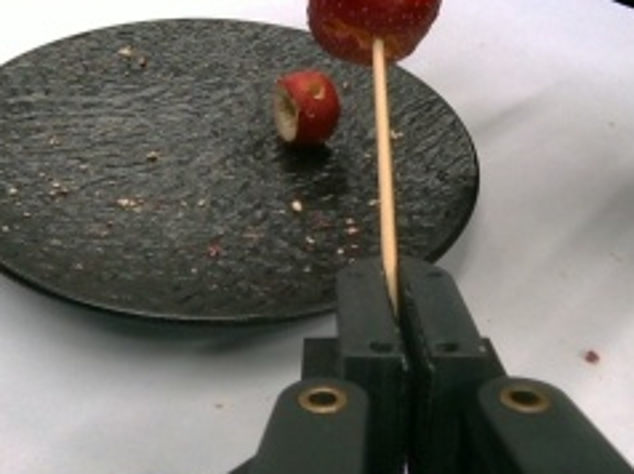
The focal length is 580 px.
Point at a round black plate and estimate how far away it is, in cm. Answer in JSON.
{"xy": [123, 190], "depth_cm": 21.8}
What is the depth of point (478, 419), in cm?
7.1
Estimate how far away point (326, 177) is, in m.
0.240
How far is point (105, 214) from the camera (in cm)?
20.6
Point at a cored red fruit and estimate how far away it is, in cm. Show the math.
Location: (307, 107)
Endpoints: (307, 70), (307, 145)
Apparent span = 145 − 70 = 75 px
Physical span ≈ 3.0 cm
Distance = focal length × physical span ÷ apparent span = 580 × 3.0 ÷ 75 = 23.2 cm
